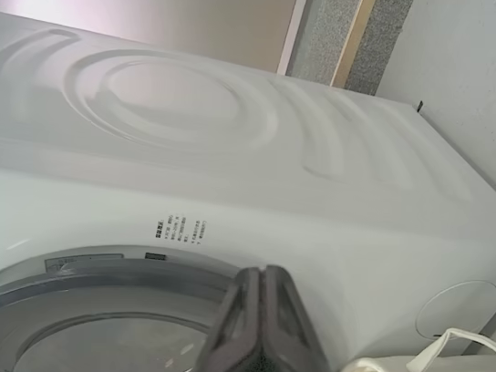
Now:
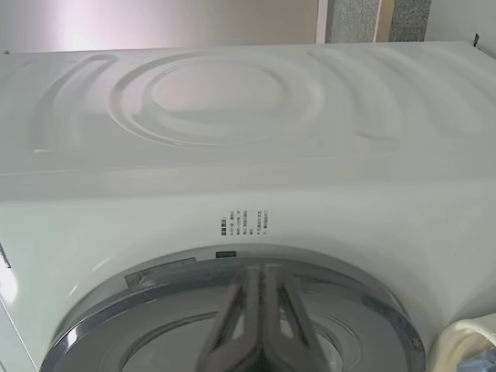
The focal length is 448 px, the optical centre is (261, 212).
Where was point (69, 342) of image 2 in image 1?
out of view
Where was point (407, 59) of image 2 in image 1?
[357, 108]
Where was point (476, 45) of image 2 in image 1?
[419, 110]
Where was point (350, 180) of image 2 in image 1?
[289, 208]
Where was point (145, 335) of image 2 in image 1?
[52, 325]
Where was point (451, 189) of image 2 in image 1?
[377, 235]
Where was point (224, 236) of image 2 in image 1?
[158, 239]
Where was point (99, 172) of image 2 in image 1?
[41, 149]
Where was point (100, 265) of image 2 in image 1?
[21, 244]
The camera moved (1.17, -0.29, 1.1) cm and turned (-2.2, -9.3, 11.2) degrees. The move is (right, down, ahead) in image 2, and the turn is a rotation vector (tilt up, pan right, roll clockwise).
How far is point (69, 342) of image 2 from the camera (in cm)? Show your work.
Match in image 1: out of view, so can't triangulate
Depth ≈ 47.9 cm
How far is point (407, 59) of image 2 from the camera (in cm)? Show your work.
Match in image 1: (357, 108)
Lens distortion: small
Corrected for the turn = (357, 108) rotated by (2.2, 9.3, -11.2) degrees = (412, 59)
Disparity in x = 412 − 407 = 5 px, too small to triangulate
Depth ≈ 71.1 cm
